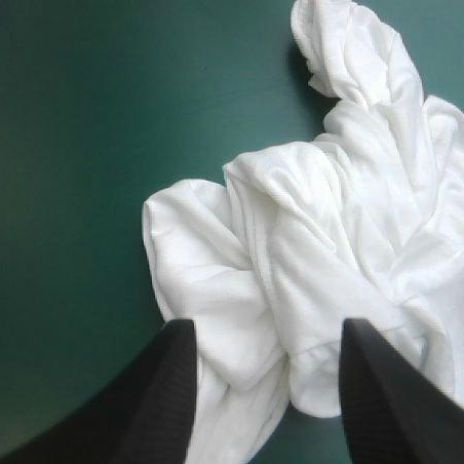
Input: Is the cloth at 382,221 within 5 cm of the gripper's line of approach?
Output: no
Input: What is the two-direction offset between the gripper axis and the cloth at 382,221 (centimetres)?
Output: right: 6.5, down: 3.0
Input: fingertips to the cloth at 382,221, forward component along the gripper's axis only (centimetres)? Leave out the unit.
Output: 16.7
